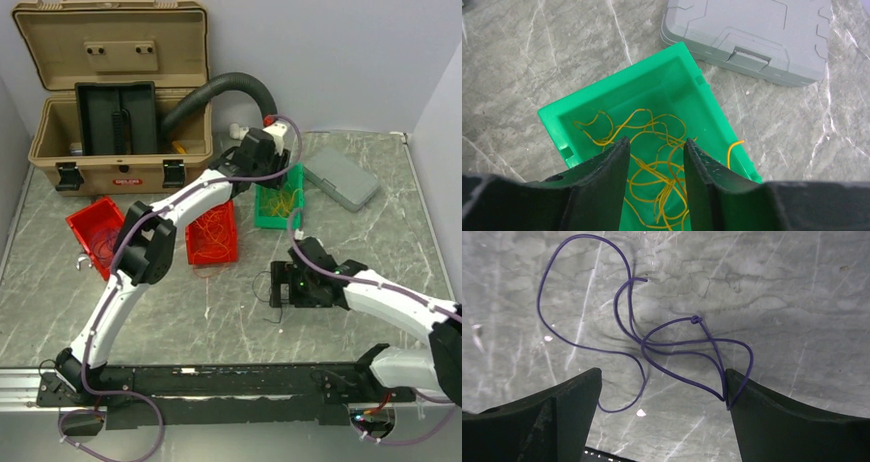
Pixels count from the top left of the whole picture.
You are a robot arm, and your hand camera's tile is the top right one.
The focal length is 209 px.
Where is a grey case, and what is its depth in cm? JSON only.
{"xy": [750, 33], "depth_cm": 21.9}
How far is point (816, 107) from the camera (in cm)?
28.5
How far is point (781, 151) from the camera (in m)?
0.27
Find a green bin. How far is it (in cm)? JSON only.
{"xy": [681, 72], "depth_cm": 17.6}
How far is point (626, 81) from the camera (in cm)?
15.3
